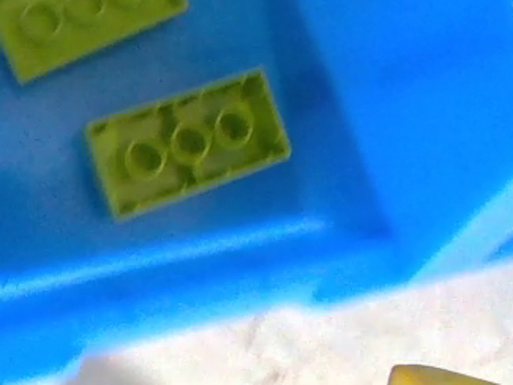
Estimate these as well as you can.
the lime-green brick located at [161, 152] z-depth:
7.9 inches
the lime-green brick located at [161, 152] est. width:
1.3 inches
